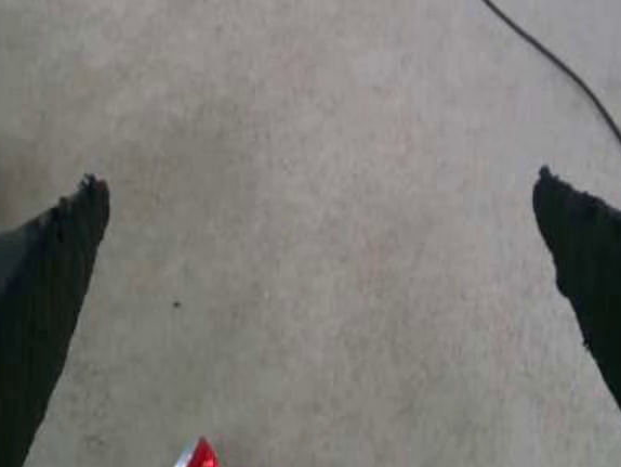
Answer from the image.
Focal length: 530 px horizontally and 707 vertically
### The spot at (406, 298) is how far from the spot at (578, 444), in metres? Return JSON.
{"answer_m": 0.188}

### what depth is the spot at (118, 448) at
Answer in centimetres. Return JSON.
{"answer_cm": 44.4}

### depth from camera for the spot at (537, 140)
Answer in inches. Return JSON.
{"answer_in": 29.6}

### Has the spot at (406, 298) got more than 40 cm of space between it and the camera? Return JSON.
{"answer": true}

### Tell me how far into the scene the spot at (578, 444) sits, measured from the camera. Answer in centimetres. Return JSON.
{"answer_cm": 51.8}

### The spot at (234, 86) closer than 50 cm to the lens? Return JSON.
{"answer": false}

